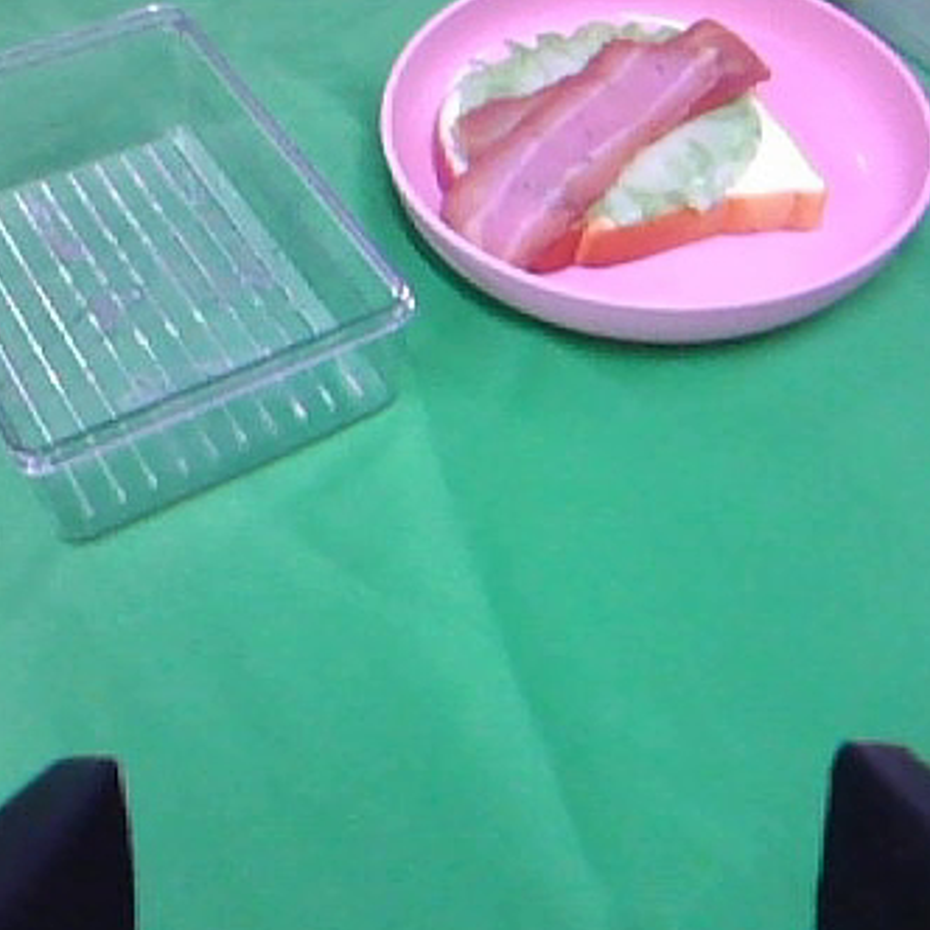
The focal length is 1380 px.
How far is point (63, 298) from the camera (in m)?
0.505
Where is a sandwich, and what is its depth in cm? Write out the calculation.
Pixel: (617, 141)
Opposite edges: (439, 173), (770, 113)
Span in pixels = sqrt((770 - 439)^2 + (173 - 113)^2) = 336 px
Physical span: about 13.0 cm
Distance from the camera = focal length * physical span / span in pixels = 1380 * 13.0 / 336 = 53.4 cm
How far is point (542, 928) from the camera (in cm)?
36.6
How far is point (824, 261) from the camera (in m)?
0.515
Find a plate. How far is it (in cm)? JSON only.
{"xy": [841, 91], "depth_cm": 56.2}
